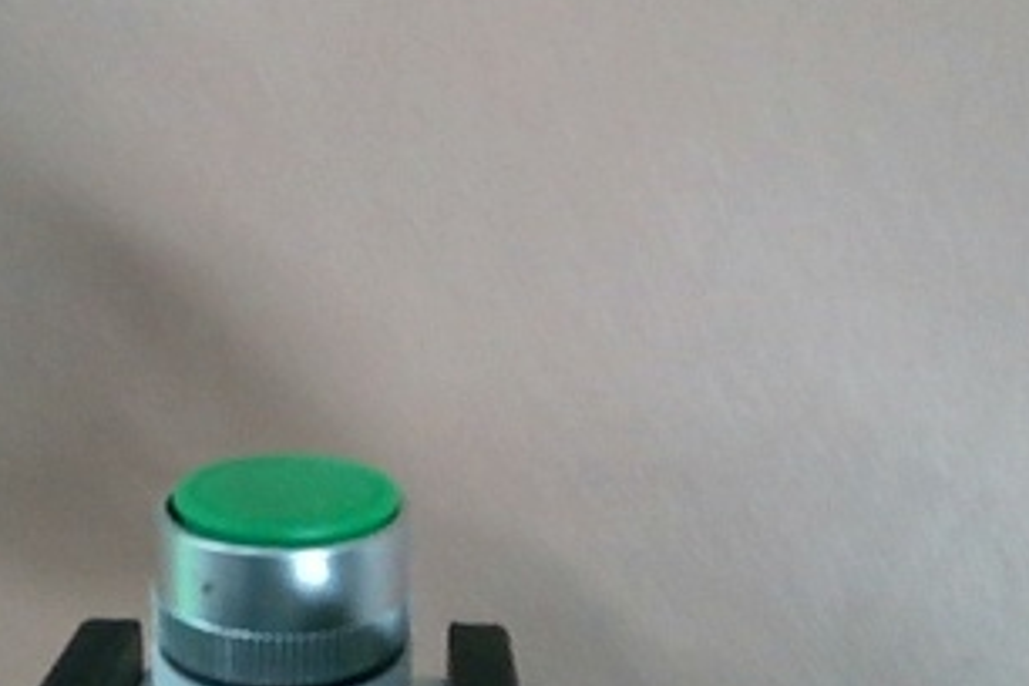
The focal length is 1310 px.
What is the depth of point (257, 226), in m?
0.22
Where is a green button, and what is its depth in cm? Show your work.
Pixel: (280, 502)
Edges: (173, 501), (398, 501)
Apparent size = 398 - 173 = 225 px
True size: about 2.4 cm
Distance = focal length * true size / apparent size = 1310 * 2.4 / 225 = 14.0 cm
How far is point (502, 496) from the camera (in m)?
0.23
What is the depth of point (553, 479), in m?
0.23
